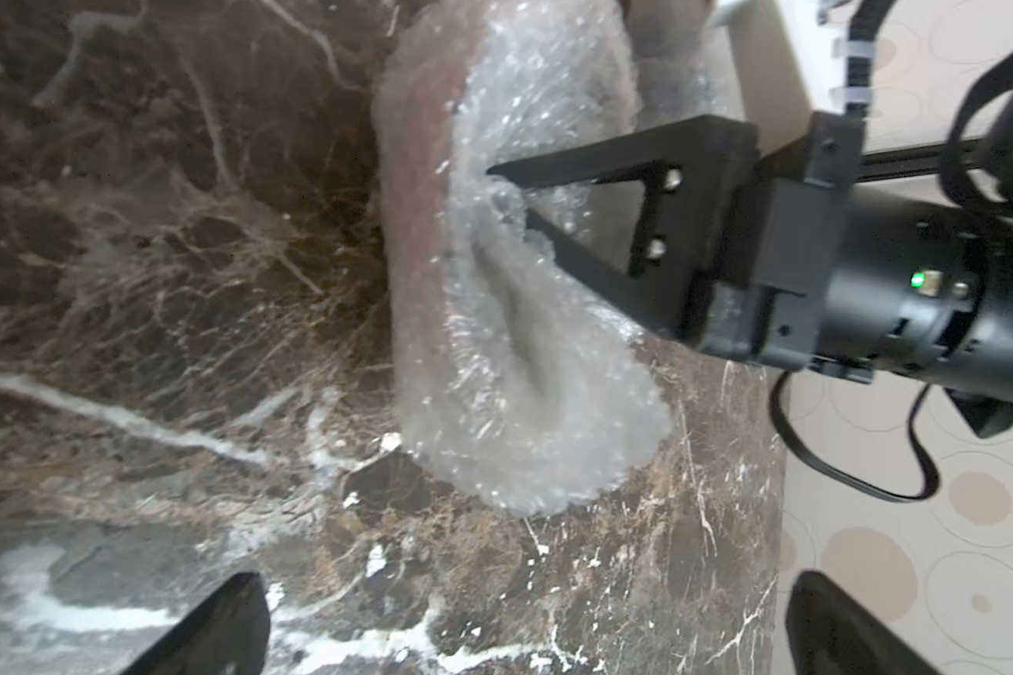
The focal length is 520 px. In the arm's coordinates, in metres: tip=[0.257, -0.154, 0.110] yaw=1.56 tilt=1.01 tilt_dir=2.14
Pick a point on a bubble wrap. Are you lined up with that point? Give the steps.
Bubble wrap: pixel (528, 398)
Where the gripper would land if it went straight down: (256, 494)
Offset right in the image ~ 0.042 m
Offset up in the image ~ 0.026 m
Image right, in the arm's axes = (cos(yaw), sin(yaw)) = (cos(1.56), sin(1.56)) = (0.011, 1.000)
Image up, in the arm's axes = (-sin(yaw), cos(yaw)) = (-1.000, 0.011)
Move = offset right * image right + offset up * image up = 0.042 * (0.011, 1.000) + 0.026 * (-1.000, 0.011) = (-0.026, 0.042) m
Target = tip + move = (0.257, -0.154) + (-0.026, 0.042) = (0.231, -0.112) m
Length of the move = sqrt((-0.026)**2 + 0.042**2) = 0.049 m
Lined up (within 0.02 m)? 0.049 >= 0.02, so no
